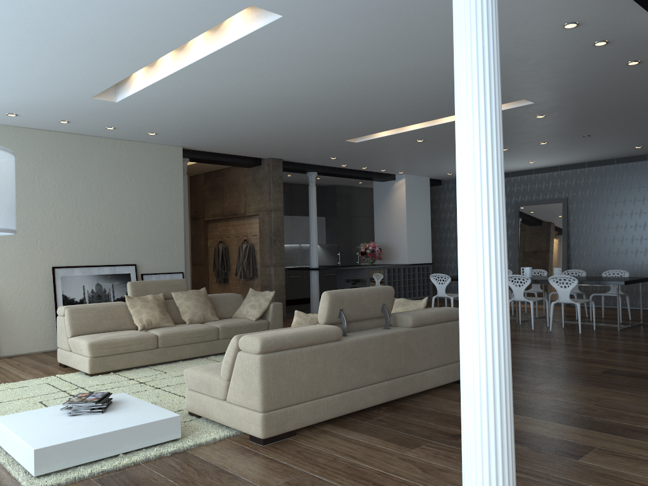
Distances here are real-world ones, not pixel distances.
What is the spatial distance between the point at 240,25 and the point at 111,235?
4.67 meters

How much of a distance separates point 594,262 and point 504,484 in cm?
1084

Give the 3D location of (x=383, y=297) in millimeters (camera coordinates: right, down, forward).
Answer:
(493, 451, 4676)

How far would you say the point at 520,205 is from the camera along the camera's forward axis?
12701 mm

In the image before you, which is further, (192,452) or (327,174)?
(327,174)

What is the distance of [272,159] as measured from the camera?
10.2 metres

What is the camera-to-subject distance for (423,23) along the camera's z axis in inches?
171

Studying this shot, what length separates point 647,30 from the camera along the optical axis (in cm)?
460

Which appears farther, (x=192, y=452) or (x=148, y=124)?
(x=148, y=124)

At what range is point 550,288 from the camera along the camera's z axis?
12.1m

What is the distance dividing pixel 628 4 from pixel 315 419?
12.3 feet

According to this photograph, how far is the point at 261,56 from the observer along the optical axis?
5.00m

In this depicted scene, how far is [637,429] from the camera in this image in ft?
12.3

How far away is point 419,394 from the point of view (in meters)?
4.83

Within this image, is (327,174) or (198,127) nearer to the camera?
(198,127)

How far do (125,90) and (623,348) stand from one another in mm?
6497

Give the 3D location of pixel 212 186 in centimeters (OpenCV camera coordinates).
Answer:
(-233, -118, 1169)

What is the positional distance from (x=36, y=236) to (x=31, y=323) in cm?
115

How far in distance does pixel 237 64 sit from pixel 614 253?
920 centimetres

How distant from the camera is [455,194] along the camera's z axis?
1402cm

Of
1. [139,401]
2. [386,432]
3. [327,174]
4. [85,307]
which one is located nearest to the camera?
[386,432]

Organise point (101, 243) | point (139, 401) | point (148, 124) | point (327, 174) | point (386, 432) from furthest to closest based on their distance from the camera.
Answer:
point (327, 174) > point (101, 243) > point (148, 124) > point (139, 401) > point (386, 432)

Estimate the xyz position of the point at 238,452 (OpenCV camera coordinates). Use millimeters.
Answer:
(-536, 1312, 3510)
